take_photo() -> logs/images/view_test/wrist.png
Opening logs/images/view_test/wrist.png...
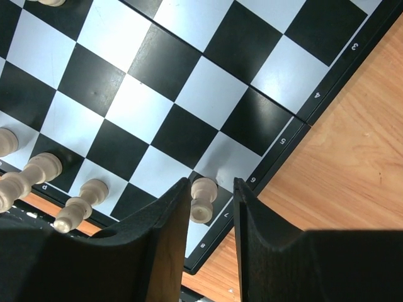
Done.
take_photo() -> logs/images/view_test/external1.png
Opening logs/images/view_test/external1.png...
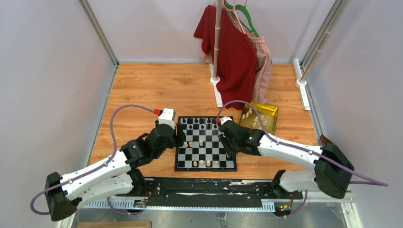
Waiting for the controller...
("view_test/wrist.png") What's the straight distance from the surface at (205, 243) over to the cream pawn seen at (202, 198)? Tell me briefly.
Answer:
The distance is about 0.053 m.
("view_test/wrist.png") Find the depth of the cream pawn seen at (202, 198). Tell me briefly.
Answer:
About 0.159 m from the camera.
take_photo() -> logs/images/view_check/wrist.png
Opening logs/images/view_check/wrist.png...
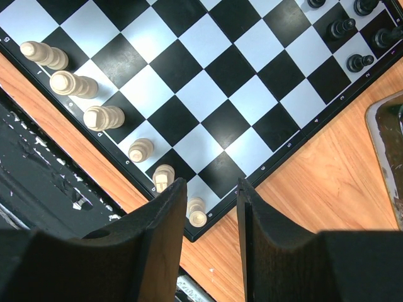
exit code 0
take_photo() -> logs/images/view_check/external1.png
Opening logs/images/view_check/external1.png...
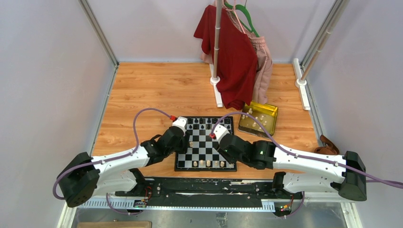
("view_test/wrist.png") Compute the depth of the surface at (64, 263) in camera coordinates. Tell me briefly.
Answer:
It's roughly 0.038 m from the lens.
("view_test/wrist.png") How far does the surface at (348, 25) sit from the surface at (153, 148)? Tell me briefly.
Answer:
It's about 0.130 m.
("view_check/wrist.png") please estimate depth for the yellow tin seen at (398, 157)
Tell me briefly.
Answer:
It's roughly 0.233 m from the lens.
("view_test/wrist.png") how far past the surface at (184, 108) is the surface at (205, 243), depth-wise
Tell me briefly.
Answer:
The surface at (205, 243) is 0.034 m farther back.
